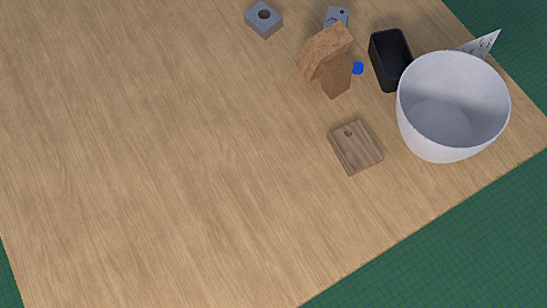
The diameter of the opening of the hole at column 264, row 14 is 2.8cm.
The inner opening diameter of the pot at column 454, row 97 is 20.2cm.
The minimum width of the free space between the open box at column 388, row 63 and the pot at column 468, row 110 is 2.0cm.
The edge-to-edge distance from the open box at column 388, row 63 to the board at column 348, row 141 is 9.1cm.
